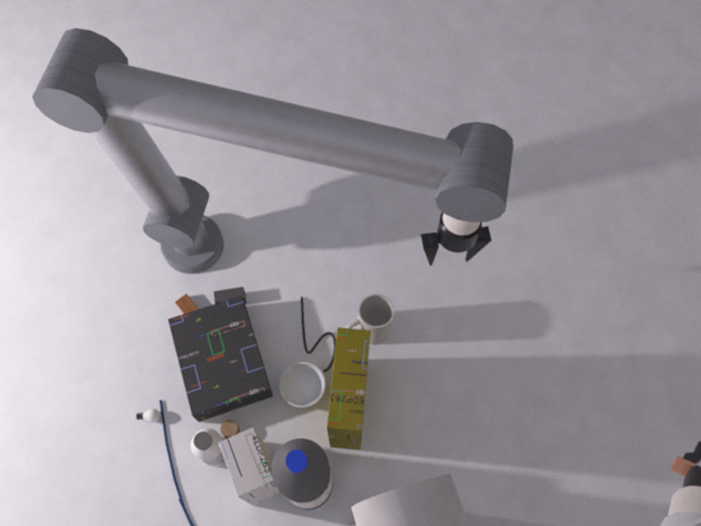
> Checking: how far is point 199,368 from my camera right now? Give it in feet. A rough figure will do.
Around 4 feet
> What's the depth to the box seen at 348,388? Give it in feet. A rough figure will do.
Around 4 feet
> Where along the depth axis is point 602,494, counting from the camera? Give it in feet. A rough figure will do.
Around 4 feet
